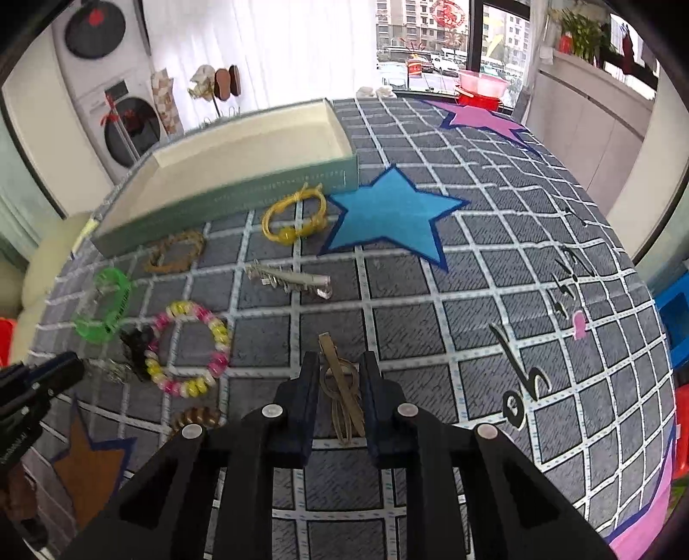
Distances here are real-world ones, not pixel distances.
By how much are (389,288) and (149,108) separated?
6.478 feet

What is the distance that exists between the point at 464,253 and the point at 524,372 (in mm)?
92

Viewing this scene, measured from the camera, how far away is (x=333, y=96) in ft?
4.738

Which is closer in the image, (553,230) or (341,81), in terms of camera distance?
(553,230)

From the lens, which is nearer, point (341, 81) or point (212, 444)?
point (212, 444)

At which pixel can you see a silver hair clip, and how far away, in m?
(289, 278), 0.170 m

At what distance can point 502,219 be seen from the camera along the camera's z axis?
0.620ft

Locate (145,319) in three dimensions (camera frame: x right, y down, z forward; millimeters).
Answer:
(-149, 20, 166)

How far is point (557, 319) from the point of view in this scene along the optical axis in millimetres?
136

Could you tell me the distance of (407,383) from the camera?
12.9 centimetres

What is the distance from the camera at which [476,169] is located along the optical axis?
9.11 inches

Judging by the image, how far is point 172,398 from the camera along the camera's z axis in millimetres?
132

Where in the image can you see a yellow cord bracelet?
[295,216]

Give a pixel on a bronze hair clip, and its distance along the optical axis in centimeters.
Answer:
[342,383], 12.8 centimeters

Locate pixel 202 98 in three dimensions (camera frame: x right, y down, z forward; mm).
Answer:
(-946, -1375, 1296)

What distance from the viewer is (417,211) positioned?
7.82 inches

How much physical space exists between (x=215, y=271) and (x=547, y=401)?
241 millimetres

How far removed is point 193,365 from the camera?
5.64 inches

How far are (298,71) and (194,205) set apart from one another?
5.748 ft

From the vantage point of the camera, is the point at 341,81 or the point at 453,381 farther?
the point at 341,81
